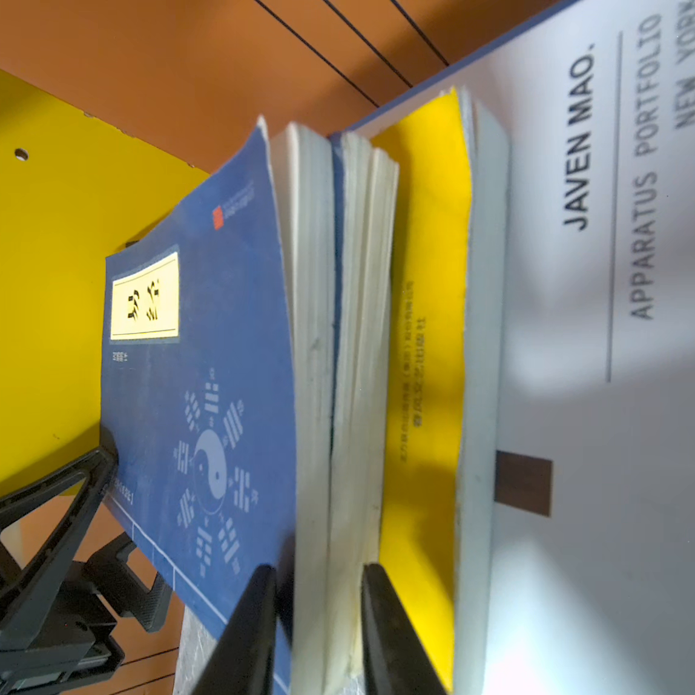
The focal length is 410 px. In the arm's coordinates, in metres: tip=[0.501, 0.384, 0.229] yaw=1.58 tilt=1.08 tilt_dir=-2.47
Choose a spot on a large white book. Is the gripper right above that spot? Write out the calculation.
Large white book: pixel (692, 377)
Spot straight below the gripper: (312, 584)
Offset right in the image ≈ 0.070 m
Offset up in the image ≈ 0.038 m
Image right, in the arm's axes = (cos(yaw), sin(yaw)) = (cos(1.58), sin(1.58)) = (-0.009, 1.000)
Image up, in the arm's axes = (-sin(yaw), cos(yaw)) = (-1.000, -0.009)
Move = offset right * image right + offset up * image up = 0.070 * (-0.009, 1.000) + 0.038 * (-1.000, -0.009) = (-0.039, 0.070) m
Target = tip + move = (0.501, 0.384) + (-0.039, 0.070) = (0.462, 0.454) m
Length of the move = sqrt((-0.039)^2 + 0.070^2) = 0.080 m
Lined up (within 0.02 m)? 0.080 >= 0.02, so no
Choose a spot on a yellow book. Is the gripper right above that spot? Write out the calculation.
Yellow book: pixel (429, 315)
Spot straight below the gripper: (312, 584)
Offset right in the image ≈ 0.025 m
Offset up in the image ≈ 0.060 m
Image right, in the arm's axes = (cos(yaw), sin(yaw)) = (cos(1.58), sin(1.58)) = (-0.009, 1.000)
Image up, in the arm's axes = (-sin(yaw), cos(yaw)) = (-1.000, -0.009)
Move = offset right * image right + offset up * image up = 0.025 * (-0.009, 1.000) + 0.060 * (-1.000, -0.009) = (-0.060, 0.024) m
Target = tip + move = (0.501, 0.384) + (-0.060, 0.024) = (0.441, 0.408) m
Length of the move = sqrt((-0.060)^2 + 0.024^2) = 0.065 m
Lined up (within 0.02 m)? 0.065 >= 0.02, so no
